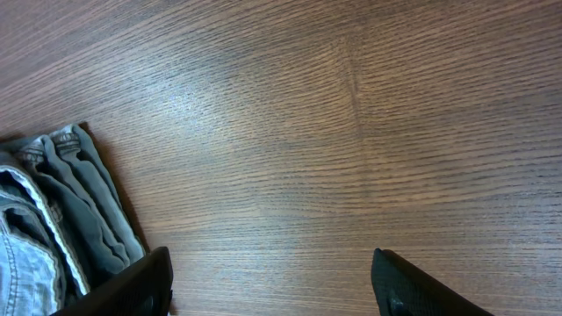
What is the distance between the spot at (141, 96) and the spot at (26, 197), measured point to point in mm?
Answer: 133 millimeters
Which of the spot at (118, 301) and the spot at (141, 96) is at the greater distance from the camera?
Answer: the spot at (141, 96)
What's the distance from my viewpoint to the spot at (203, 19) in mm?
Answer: 170 millimeters
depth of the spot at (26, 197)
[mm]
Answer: 228 millimeters
